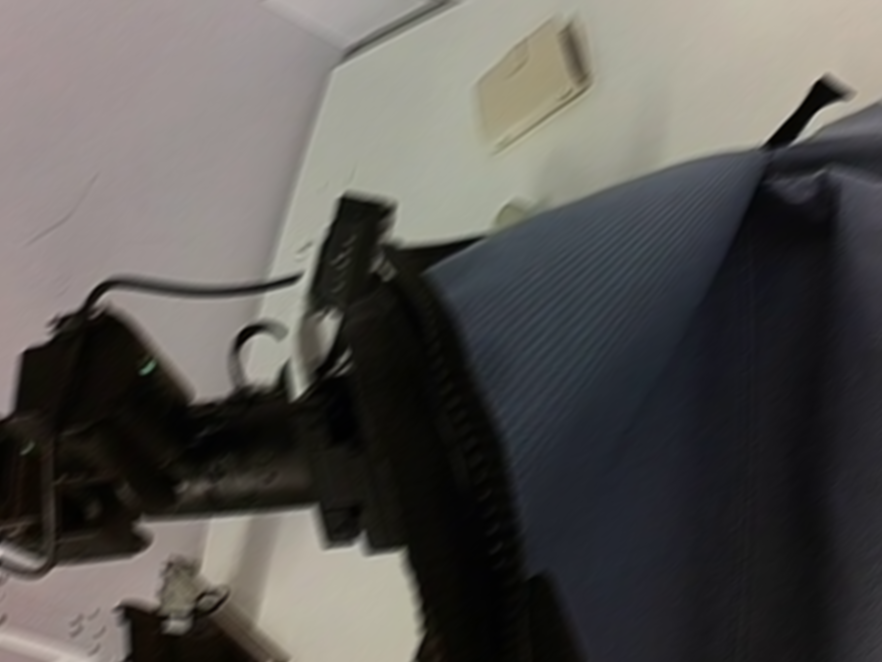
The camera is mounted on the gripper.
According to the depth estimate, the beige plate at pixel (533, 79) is 596 mm from the camera.
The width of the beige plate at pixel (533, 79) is 117 mm.
